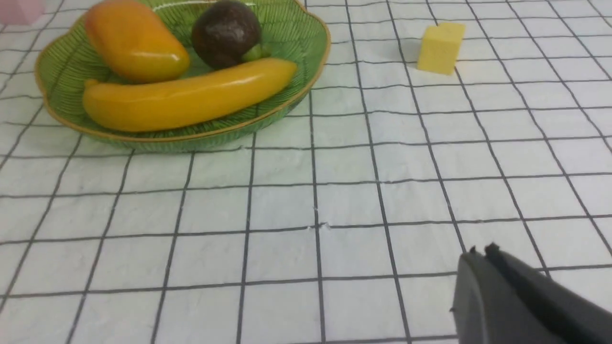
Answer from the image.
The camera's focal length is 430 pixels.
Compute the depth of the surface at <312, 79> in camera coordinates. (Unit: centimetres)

35.9

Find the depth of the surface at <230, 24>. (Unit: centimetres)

38.6

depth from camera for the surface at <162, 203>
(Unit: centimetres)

32.7

